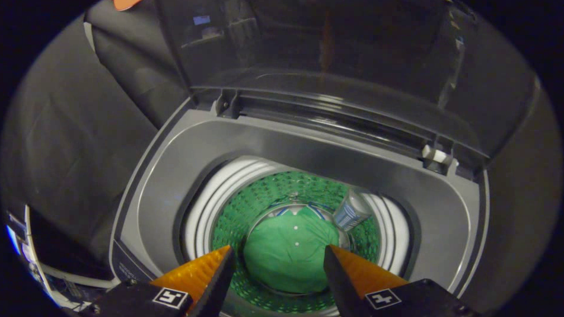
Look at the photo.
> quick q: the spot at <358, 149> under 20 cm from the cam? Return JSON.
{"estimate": true}
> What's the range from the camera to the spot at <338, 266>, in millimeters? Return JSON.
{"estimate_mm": 105}
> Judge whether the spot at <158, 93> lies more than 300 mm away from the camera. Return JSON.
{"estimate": true}
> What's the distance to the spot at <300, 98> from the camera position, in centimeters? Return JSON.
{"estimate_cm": 18.1}
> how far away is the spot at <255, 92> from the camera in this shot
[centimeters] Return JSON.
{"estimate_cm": 19.4}
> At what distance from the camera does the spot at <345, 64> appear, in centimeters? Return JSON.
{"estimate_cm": 14.2}
